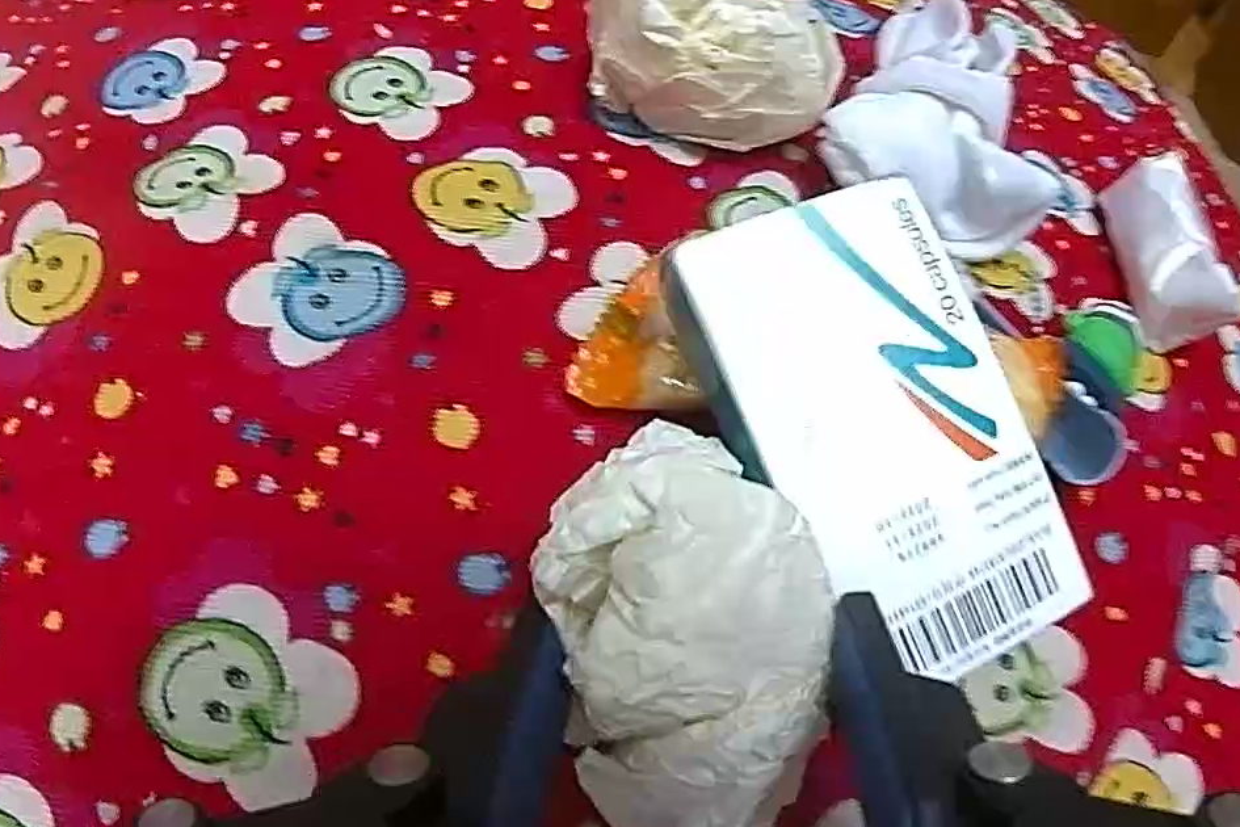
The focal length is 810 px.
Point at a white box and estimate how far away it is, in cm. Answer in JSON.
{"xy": [833, 334], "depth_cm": 13.4}
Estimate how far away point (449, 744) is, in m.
0.082
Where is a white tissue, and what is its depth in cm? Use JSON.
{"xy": [680, 582], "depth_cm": 10.3}
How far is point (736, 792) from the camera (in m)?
0.101
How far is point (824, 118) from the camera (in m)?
0.202
